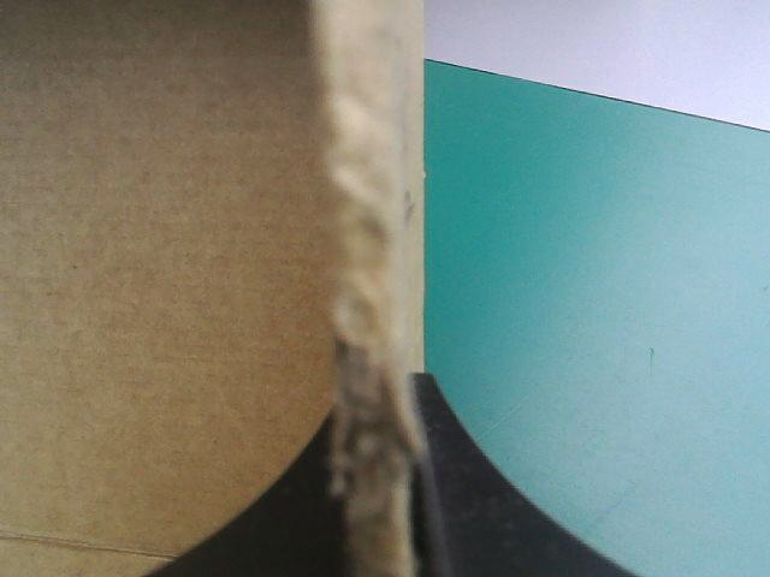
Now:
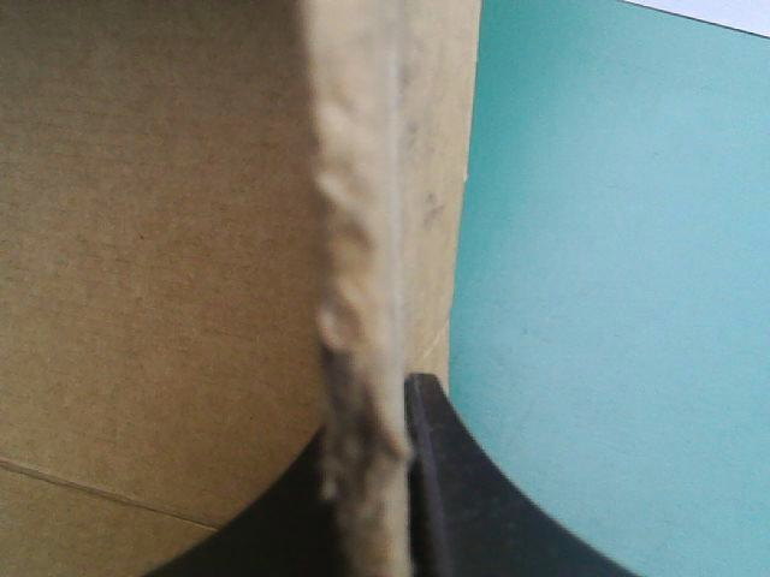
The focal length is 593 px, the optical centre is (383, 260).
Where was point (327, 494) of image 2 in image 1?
on the gripper
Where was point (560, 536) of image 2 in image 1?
on the gripper
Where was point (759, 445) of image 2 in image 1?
[533, 362]
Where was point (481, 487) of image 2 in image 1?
on the gripper
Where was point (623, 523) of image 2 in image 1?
hidden
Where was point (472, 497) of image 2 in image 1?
on the gripper
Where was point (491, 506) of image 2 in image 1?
on the gripper
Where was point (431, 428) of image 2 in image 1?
on the gripper
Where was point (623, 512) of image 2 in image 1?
hidden
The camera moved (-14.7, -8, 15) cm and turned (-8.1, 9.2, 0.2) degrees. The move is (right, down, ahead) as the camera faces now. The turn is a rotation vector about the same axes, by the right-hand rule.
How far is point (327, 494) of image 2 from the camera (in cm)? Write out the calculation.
Same point in image 1: it moves with the camera, so can't triangulate
Depth by eye ≈ 7.7 cm
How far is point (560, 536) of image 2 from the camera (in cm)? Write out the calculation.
Same point in image 1: it moves with the camera, so can't triangulate
Depth by eye ≈ 6.8 cm
